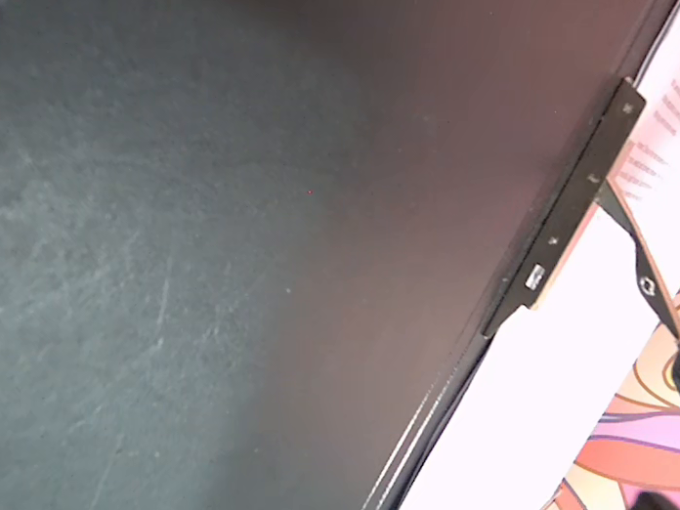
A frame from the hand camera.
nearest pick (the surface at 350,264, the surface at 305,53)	The surface at 305,53
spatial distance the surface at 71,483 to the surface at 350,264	66 millimeters
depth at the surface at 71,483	112 millimeters
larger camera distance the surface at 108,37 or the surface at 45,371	The surface at 45,371
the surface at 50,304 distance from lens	86 millimeters
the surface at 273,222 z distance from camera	114 millimeters
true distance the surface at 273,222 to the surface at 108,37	49 millimeters
